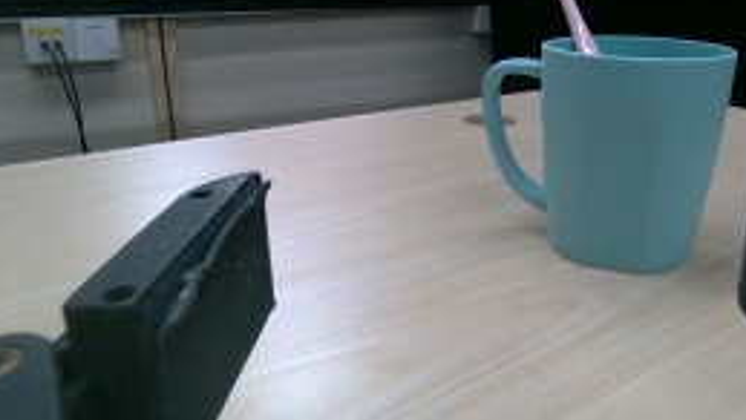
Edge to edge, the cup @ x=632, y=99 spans 11 cm.
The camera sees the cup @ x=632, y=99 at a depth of 26 cm.
